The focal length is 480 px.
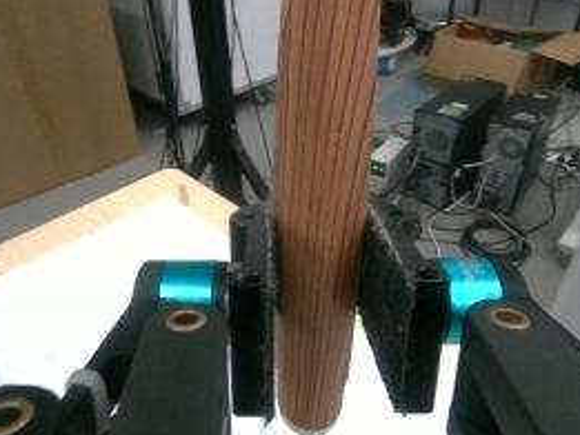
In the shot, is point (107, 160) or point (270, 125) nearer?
point (107, 160)

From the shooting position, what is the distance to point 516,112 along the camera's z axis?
5.442 feet

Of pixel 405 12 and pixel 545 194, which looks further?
pixel 405 12

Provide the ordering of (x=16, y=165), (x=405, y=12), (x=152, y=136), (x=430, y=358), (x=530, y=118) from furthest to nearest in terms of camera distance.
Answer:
(x=405, y=12)
(x=152, y=136)
(x=16, y=165)
(x=530, y=118)
(x=430, y=358)

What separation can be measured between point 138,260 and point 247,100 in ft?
6.980

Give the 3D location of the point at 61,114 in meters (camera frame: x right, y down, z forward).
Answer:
(-0.914, -0.413, 1.884)

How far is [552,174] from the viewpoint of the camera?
195.6cm

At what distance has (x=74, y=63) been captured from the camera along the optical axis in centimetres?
183.3

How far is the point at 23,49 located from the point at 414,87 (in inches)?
76.28

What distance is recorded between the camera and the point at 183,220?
705mm

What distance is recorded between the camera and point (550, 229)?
1.681 meters

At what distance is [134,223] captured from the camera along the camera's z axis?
0.702m

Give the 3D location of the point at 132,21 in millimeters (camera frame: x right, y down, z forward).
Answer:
(-726, -904, 2188)

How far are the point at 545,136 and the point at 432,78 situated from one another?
1.135m

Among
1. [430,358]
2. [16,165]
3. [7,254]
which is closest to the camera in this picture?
[430,358]

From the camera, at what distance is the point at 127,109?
2.064 m

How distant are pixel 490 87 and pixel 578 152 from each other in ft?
1.625

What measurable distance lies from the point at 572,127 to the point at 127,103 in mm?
1983

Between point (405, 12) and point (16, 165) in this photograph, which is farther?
point (405, 12)

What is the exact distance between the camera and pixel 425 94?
2631 millimetres

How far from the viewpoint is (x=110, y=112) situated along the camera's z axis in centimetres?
202.2

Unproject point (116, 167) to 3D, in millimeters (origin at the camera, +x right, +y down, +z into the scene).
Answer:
(-769, -222, 2108)

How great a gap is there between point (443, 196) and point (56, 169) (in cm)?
153.8
